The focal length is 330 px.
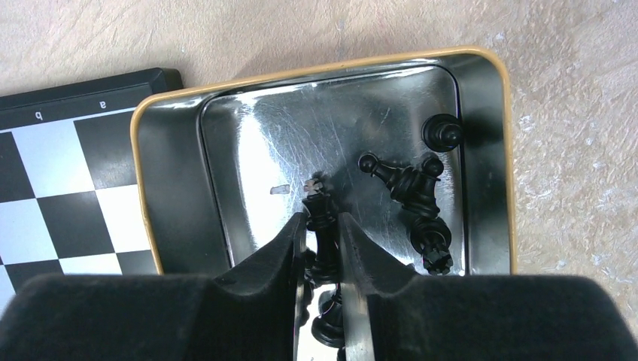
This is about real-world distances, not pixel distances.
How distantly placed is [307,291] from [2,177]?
0.15 metres

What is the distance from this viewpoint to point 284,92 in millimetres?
141

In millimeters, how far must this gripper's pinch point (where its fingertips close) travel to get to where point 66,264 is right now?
128

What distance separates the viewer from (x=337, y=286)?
151 millimetres

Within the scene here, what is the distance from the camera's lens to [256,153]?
14.9cm

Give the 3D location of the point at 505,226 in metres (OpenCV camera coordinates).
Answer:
(0.056, 0.013, 0.100)

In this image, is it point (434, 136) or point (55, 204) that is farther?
point (55, 204)

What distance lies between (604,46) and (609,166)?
4.9 centimetres

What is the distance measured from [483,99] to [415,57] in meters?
0.03

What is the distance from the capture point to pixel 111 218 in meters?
0.15

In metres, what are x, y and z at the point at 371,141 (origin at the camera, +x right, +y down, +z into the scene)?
(0.020, -0.019, 0.141)

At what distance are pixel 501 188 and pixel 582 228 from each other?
0.08 metres

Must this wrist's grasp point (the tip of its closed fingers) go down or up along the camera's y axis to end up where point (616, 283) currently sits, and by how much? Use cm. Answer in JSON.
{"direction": "down", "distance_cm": 2.9}

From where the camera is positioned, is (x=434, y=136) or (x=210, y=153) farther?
(x=210, y=153)

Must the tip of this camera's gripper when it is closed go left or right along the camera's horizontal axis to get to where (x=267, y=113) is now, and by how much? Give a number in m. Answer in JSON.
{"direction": "left", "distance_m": 0.024}

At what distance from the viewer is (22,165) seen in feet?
0.49

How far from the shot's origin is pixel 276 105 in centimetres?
14.3

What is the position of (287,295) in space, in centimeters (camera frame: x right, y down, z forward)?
(-0.9, 2.6, 7.8)

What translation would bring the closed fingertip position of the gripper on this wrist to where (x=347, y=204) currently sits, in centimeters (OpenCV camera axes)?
(1.2, -0.6, 0.0)

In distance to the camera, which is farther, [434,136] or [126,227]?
[126,227]

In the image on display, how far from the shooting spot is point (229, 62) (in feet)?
0.47

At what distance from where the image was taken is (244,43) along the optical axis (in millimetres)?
141

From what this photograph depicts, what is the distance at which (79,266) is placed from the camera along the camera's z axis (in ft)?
0.52

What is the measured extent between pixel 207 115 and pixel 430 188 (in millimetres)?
103

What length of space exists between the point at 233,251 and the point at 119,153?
0.07 m
